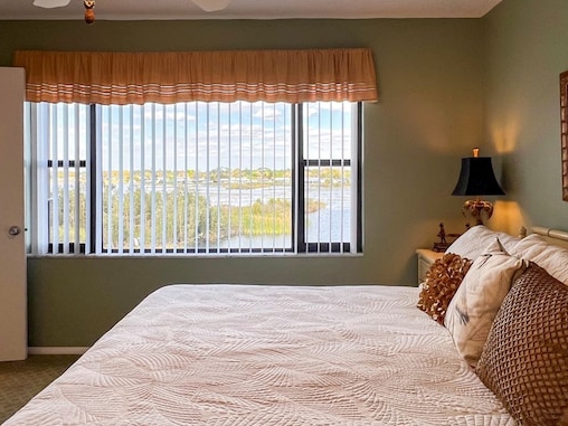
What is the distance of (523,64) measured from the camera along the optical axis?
3206 millimetres

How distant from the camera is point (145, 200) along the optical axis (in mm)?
3871

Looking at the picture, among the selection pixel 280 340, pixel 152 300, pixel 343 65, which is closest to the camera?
pixel 280 340

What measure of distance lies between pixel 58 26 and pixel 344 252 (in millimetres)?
2626

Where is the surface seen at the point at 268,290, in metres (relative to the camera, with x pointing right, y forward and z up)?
(-0.08, 2.66, -0.38)

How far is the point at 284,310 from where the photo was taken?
231 cm

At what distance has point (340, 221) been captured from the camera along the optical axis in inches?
155

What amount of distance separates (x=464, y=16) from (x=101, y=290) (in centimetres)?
324

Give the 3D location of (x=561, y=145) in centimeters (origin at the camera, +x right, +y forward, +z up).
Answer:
(140, 273, 34)

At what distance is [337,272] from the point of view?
12.8ft

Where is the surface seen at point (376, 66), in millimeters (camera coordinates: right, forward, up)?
(656, 3831, 1042)

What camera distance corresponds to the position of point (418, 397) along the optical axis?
56.8 inches

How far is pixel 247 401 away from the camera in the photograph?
140 centimetres

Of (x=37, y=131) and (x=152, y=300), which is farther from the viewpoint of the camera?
(x=37, y=131)

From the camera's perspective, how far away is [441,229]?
12.5 ft

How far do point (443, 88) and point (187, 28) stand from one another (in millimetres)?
1876

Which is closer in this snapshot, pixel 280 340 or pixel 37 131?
pixel 280 340

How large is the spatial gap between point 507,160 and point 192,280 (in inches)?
89.9

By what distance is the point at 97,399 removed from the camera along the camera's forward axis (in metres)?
1.39

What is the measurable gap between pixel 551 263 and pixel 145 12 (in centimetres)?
306

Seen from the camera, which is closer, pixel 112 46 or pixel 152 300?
pixel 152 300

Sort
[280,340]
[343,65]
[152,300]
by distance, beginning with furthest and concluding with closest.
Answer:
[343,65] → [152,300] → [280,340]

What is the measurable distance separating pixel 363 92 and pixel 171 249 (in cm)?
178
